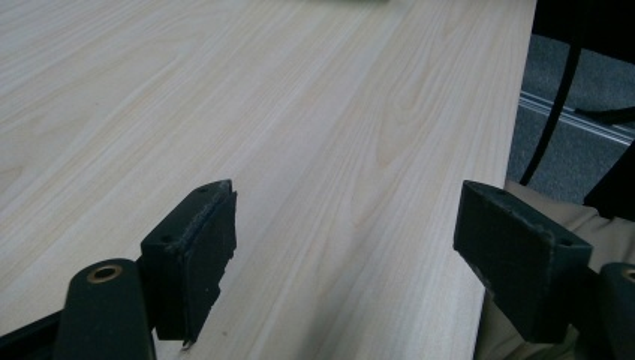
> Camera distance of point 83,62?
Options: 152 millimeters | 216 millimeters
216 millimeters
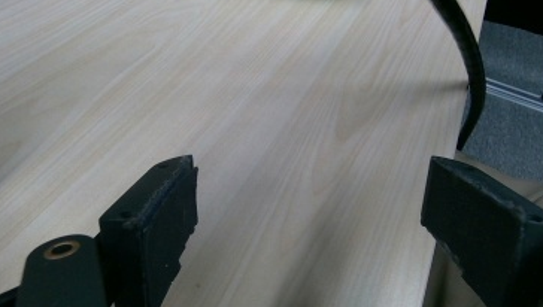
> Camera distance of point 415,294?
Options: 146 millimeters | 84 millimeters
146 millimeters
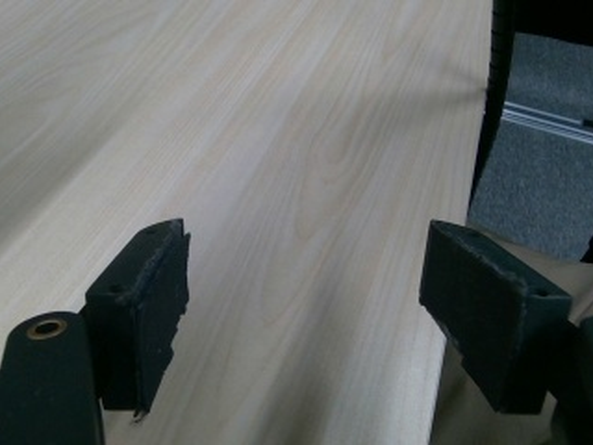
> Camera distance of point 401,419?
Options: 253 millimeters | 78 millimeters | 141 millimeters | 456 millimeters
141 millimeters
